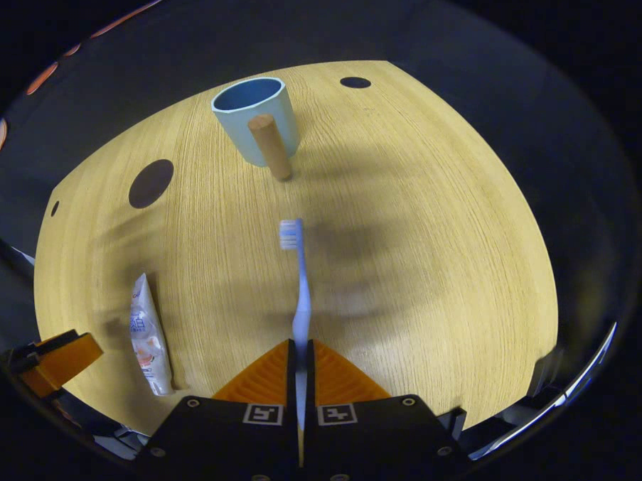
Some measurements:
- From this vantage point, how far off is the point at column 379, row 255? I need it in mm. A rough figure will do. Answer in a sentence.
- The camera is 205 millimeters from the point at column 379, row 255.
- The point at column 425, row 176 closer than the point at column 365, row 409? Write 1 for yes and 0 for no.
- 0
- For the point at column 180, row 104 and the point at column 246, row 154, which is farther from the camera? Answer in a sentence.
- That would be the point at column 180, row 104.
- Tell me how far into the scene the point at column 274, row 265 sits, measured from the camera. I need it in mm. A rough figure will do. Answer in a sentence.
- That's 208 millimeters.
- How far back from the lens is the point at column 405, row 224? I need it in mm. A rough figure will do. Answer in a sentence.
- That's 214 millimeters.
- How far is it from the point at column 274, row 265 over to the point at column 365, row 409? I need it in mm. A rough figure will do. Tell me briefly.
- Estimated: 167 millimeters.
